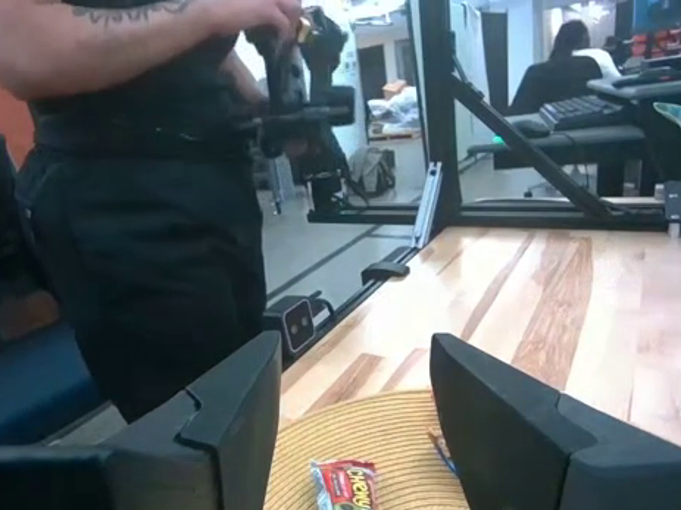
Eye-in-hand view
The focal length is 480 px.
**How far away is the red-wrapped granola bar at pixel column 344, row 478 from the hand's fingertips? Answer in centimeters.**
20.8 centimeters

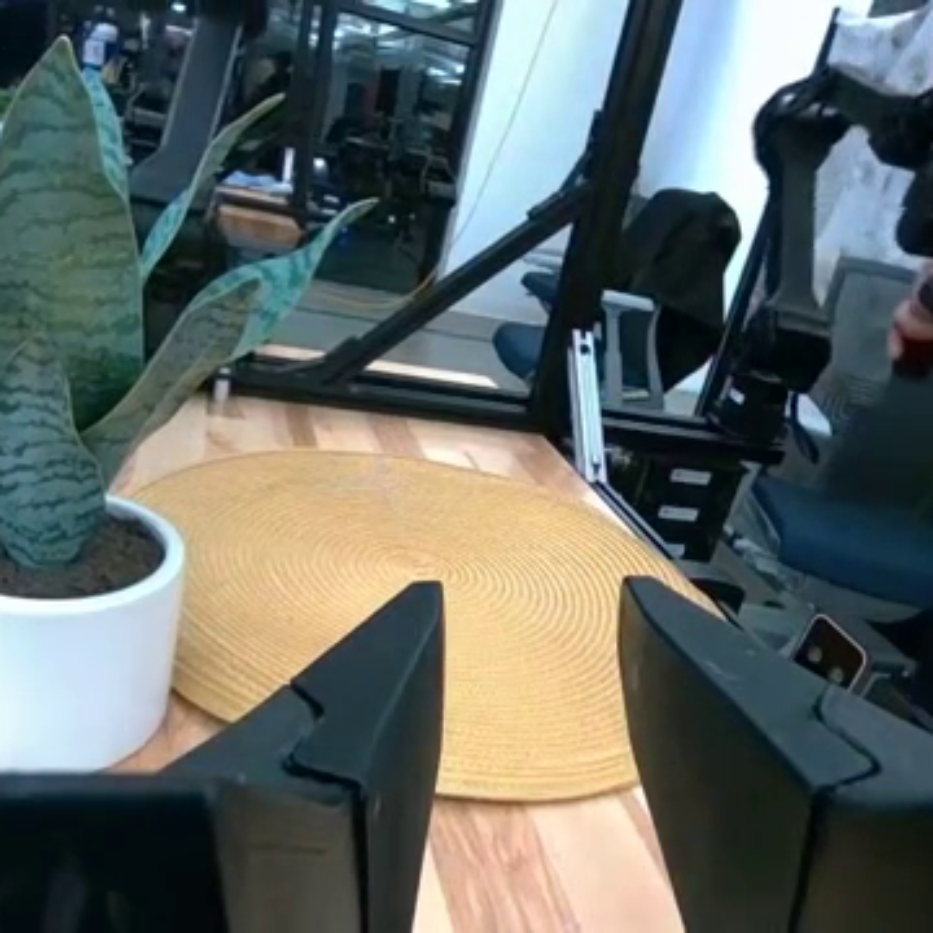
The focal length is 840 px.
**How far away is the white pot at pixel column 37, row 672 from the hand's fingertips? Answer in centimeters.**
23.7 centimeters

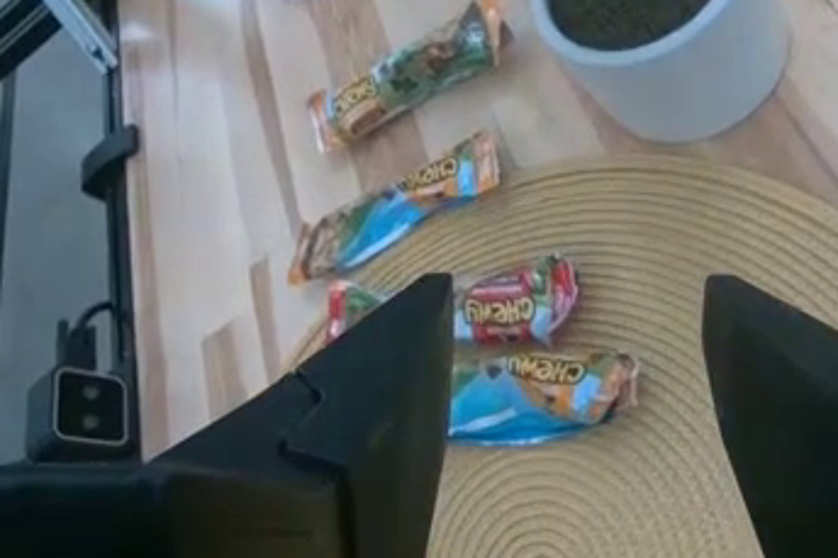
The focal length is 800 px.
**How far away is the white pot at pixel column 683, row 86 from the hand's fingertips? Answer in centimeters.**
22.5 centimeters

